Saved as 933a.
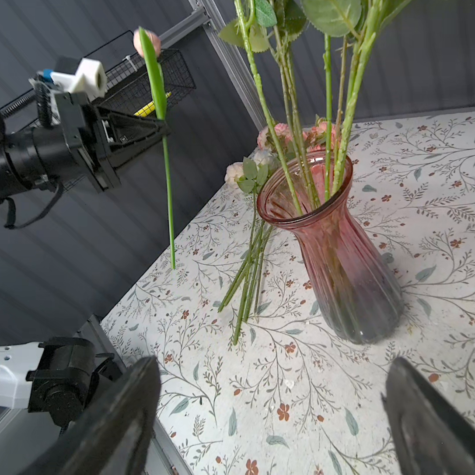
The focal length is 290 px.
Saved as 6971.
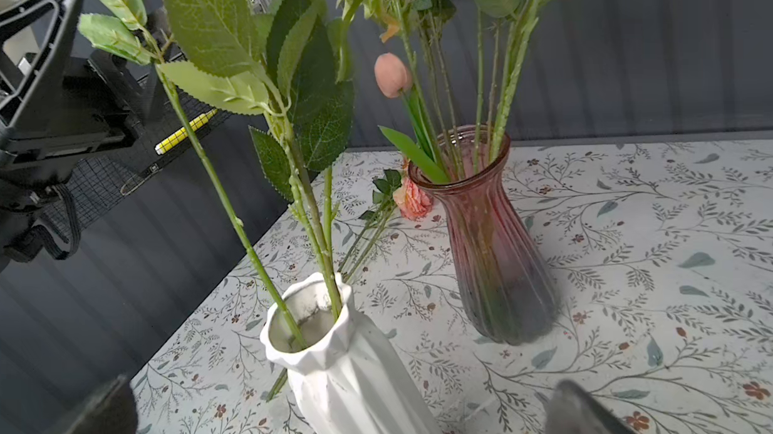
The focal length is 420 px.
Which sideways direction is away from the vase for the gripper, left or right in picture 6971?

left

